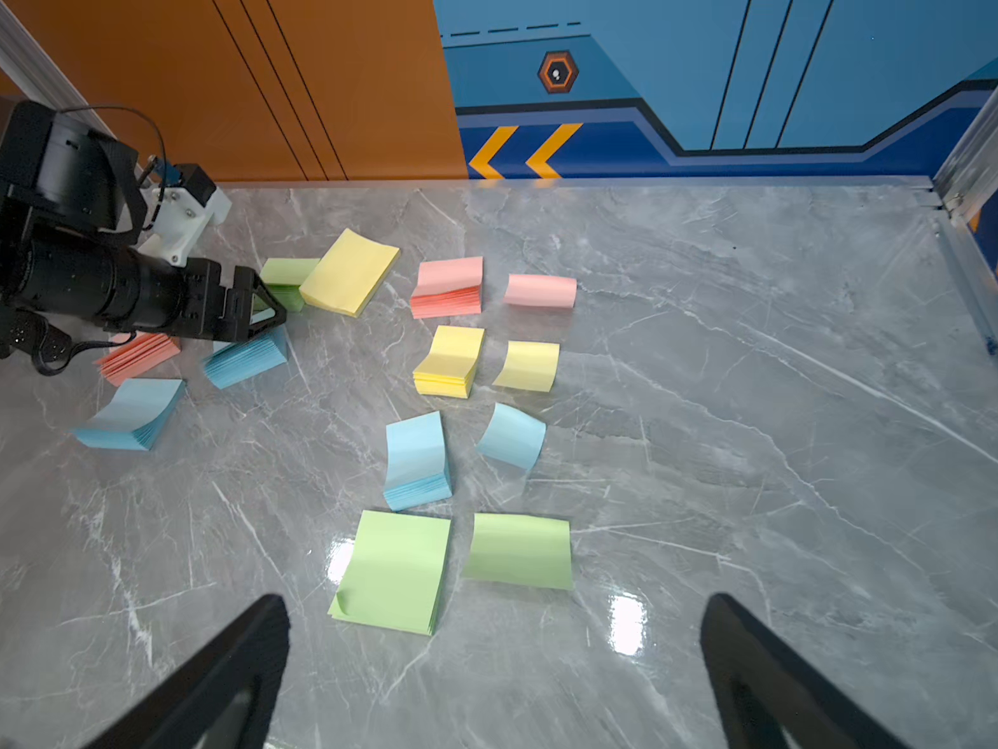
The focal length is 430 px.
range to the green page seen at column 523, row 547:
33 cm.
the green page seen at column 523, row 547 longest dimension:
8 cm.
